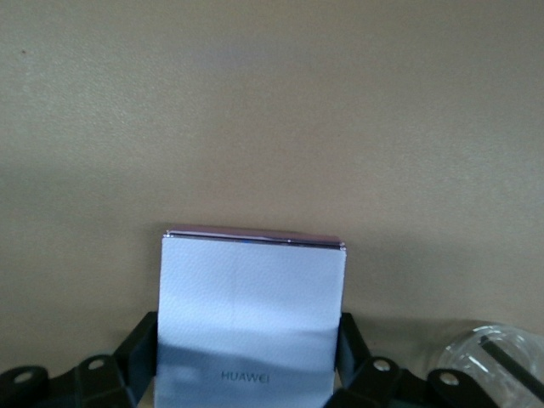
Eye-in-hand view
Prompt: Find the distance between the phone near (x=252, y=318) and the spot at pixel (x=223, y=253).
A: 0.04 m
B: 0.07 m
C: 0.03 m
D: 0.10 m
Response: C: 0.03 m

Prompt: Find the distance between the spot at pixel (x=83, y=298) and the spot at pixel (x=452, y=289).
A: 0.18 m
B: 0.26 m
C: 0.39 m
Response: A: 0.18 m

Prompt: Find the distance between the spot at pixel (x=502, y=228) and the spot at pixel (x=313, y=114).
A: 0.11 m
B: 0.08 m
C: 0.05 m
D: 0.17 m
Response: A: 0.11 m

